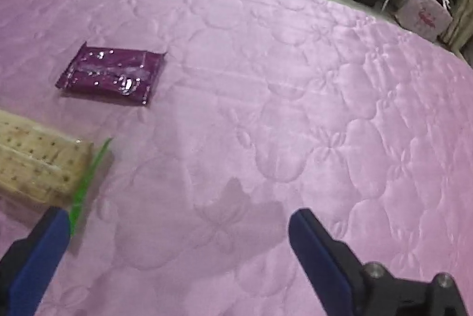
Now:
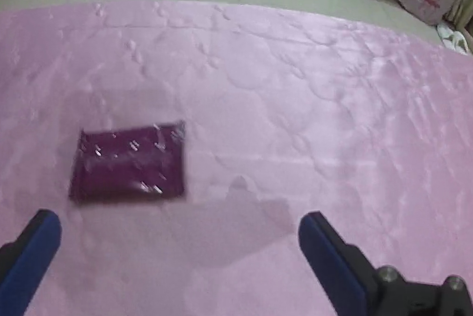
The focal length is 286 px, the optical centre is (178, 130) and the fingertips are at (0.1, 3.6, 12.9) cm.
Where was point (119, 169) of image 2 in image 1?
[105, 75]
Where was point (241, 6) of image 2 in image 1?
out of view
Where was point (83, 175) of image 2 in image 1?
[74, 75]
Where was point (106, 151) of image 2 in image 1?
[96, 60]
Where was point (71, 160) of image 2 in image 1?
[65, 64]
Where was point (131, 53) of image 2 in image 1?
out of view
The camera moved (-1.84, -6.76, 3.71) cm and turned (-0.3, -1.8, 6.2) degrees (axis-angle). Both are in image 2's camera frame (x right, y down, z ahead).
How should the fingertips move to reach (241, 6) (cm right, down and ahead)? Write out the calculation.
In image 1: out of view, so can't triangulate
Depth ≈ 27.9 cm
Right of the camera ≈ 6.7 cm
Down from the camera ≈ -13.2 cm
Offset = (right, down, depth) - fingertips = (6.7, -13.2, 27.9) - (0.1, 3.6, 12.9) = (6.6, -16.8, 15.0) cm
Is that point where the fingertips would close? no
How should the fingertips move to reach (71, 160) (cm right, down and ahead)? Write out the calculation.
In image 1: (65, 64)
Lens distortion: too large to triangulate
Depth ≈ 18.8 cm
Right of the camera ≈ -7.4 cm
Down from the camera ≈ 2.1 cm
Offset = (right, down, depth) - fingertips = (-7.4, 2.1, 18.8) - (0.1, 3.6, 12.9) = (-7.5, -1.5, 5.9) cm
Is that point where the fingertips would close? no
